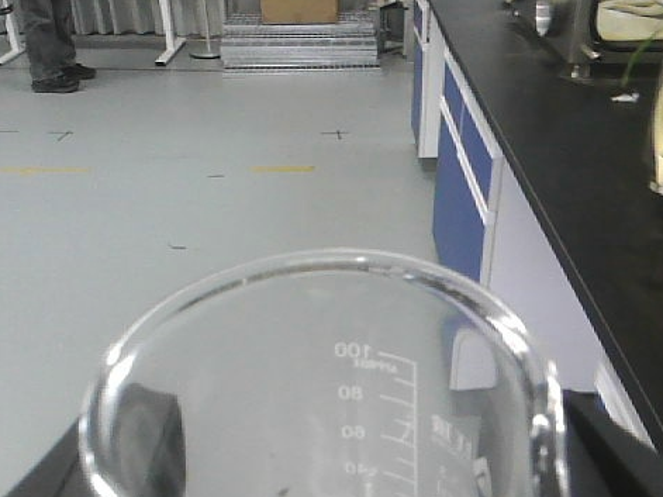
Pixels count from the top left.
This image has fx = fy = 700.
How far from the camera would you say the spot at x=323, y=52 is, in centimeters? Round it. 427cm
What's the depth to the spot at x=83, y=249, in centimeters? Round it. 235cm
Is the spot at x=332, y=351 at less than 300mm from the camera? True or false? True
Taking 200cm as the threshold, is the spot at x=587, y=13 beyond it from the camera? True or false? False
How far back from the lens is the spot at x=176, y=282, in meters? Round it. 2.15m
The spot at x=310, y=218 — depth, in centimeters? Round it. 253cm
